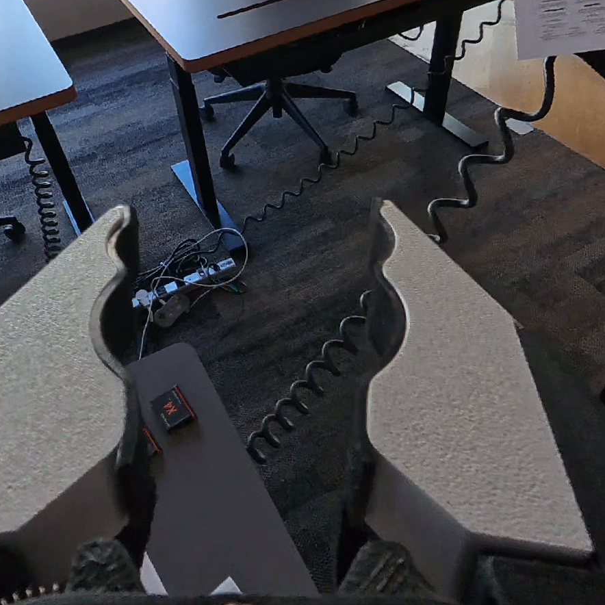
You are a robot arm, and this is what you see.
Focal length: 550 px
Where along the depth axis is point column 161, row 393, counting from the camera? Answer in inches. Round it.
roughly 29 in
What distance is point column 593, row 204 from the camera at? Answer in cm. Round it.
roughly 196 cm
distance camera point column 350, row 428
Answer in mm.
roughly 1467 mm
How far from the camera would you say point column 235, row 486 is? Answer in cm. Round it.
roughly 65 cm
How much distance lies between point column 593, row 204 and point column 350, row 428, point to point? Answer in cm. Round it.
roughly 120 cm
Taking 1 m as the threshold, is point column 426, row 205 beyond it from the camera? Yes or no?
yes
